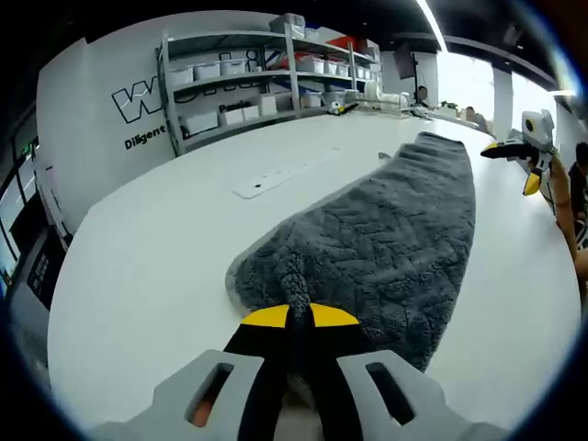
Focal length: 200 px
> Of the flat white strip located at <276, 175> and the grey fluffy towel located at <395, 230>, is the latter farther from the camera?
no
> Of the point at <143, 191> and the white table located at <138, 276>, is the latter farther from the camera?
no
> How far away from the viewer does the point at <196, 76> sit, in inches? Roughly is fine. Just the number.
56
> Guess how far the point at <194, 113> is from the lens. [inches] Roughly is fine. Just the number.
74
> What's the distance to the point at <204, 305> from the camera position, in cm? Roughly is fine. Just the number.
13
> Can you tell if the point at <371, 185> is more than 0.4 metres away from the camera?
no
